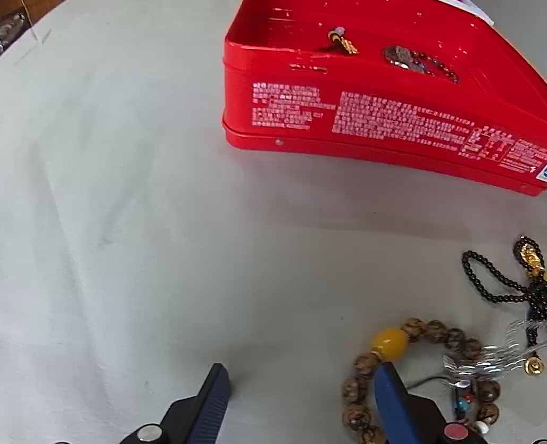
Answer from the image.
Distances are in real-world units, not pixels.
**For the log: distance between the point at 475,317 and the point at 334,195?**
About 10 centimeters.

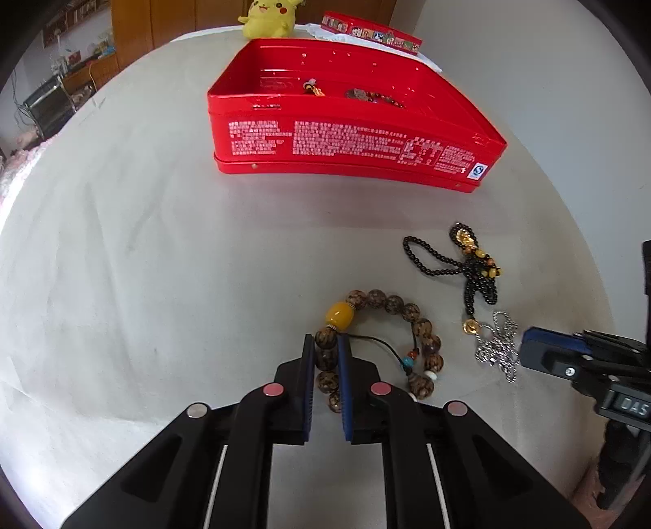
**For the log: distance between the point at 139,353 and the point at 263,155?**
About 15 centimeters.

